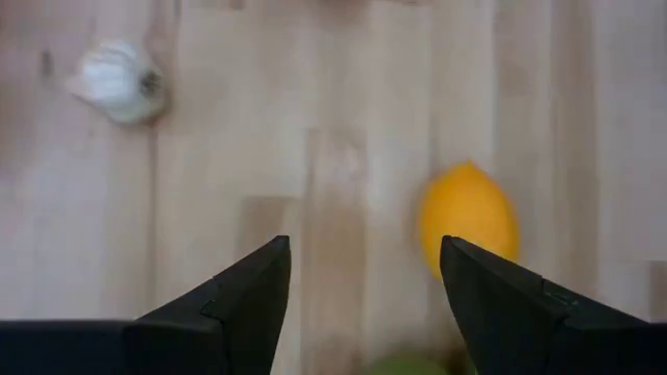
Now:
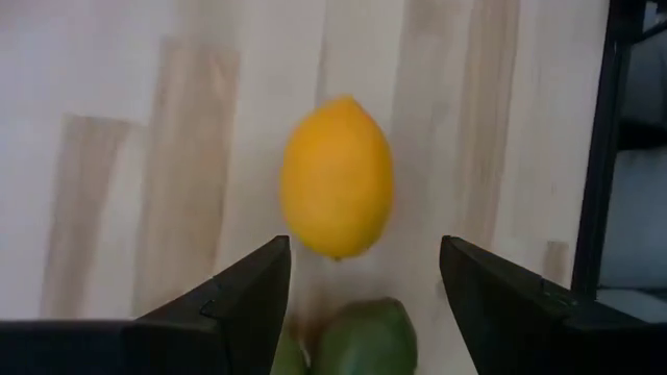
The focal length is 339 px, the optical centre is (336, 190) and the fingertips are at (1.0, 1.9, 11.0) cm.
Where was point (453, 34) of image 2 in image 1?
[537, 92]
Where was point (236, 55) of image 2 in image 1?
[363, 135]
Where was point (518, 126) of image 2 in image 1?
[606, 163]
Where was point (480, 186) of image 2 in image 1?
[579, 218]
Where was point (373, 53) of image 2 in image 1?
[472, 118]
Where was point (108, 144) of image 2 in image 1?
[274, 216]
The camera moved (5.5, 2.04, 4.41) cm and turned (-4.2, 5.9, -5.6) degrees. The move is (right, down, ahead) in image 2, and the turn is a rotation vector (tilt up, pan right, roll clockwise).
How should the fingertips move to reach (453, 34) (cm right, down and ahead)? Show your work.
Same point in image 1: (537, 92)
Lens distortion: small
Without the rotation = (537, 92) rotated by (4.2, -5.9, 5.6) degrees = (505, 89)
Shift in y = 89 - 34 = 55 px
Pixels from centre = 89 - 190 = -101 px
Depth = (focal length × move down - pixels from centre × move ahead) / shift = (339 × 2.04 - (-101) × 4.41) / 55 = (691.56 - (-445.41)) / 55 = 1136.97 / 55 = 20.7 cm
Right of the camera = (x - centre x) × depth / focal length = (453 - 336) × 20.7 / 339 = 7.1 cm
Down from the camera = (y - centre y) × depth / focal length = (34 - 190) × 20.7 / 339 = -9.5 cm
From the fingertips = (right, down, depth) - fingertips = (7.1, -9.5, 20.7) - (1.0, 1.9, 11.0) = (6.1, -11.4, 9.7) cm
Between the fingers? no
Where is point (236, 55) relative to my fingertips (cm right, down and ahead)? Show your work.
Same point in image 1: (363, 135)
Lens distortion: small
Without the rotation = (363, 135) rotated by (4.2, -5.9, 5.6) degrees = (335, 111)
Shift in x = 335 - 236 = 99 px
Pixels from centre = 335 - 336 = -1 px
Depth = (focal length × move right - pixels from centre × move ahead) / shift = (339 × 5.5 - (-1) × 4.41) / 99 = (1864.5 - (-4.41)) / 99 = 1868.91 / 99 = 18.9 cm
Right of the camera = (x - centre x) × depth / focal length = (236 - 336) × 18.9 / 339 = -5.6 cm
Down from the camera = (y - centre y) × depth / focal length = (55 - 190) × 18.9 / 339 = -7.5 cm
From the fingertips = (right, down, depth) - fingertips = (-5.6, -7.5, 18.9) - (1.0, 1.9, 11.0) = (-6.6, -9.4, 7.9) cm
Between the fingers? no
